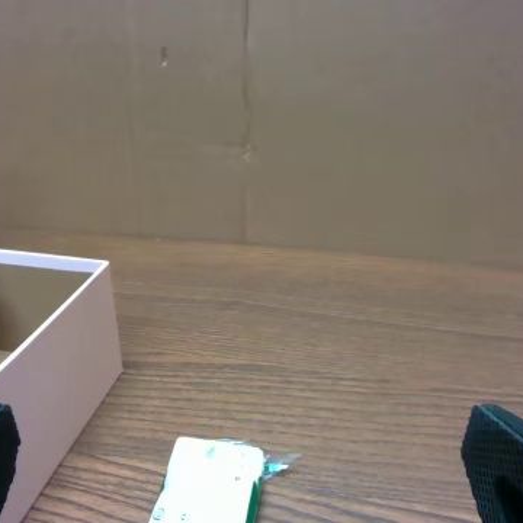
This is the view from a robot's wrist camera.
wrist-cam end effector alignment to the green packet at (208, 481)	1.6 centimetres to the left, 16.1 centimetres down
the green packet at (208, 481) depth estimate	27.4 centimetres
